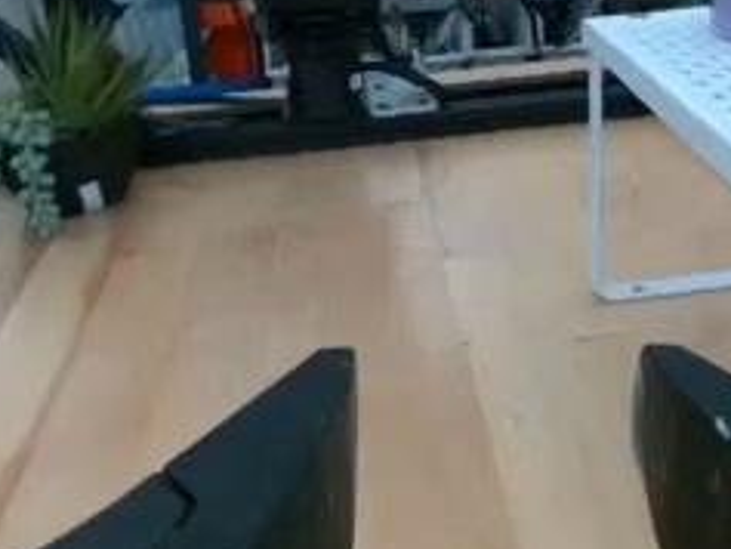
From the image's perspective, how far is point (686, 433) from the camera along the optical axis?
3.56 inches

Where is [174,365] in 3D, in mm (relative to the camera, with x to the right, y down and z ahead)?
(-89, 42, 474)

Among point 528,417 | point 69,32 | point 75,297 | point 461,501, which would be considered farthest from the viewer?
point 69,32

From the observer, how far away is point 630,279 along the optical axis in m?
0.501

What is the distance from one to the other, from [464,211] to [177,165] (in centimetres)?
23.8

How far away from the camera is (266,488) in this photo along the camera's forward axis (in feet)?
0.239

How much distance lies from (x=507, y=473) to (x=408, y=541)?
1.96 inches

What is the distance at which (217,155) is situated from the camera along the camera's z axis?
72.4cm

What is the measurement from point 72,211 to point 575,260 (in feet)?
1.062

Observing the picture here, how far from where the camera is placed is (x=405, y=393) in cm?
43.2

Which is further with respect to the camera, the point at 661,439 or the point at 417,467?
the point at 417,467

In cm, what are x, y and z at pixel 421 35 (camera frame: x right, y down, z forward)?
(12.6, -54.1, 222.2)

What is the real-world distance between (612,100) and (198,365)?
39.6 centimetres

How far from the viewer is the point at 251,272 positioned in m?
0.555

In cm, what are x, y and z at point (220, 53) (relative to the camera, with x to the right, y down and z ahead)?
(-36.7, -56.2, 251.9)

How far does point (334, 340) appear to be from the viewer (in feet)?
1.571

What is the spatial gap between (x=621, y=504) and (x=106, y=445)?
8.21 inches

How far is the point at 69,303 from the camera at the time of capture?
0.542 meters

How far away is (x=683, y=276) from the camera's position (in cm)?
49.8

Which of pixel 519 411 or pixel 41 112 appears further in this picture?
pixel 41 112

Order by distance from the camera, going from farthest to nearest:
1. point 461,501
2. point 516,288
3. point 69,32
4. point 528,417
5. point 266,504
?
point 69,32 → point 516,288 → point 528,417 → point 461,501 → point 266,504

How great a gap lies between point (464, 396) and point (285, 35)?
14.60 inches

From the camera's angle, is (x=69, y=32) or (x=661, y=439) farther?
(x=69, y=32)
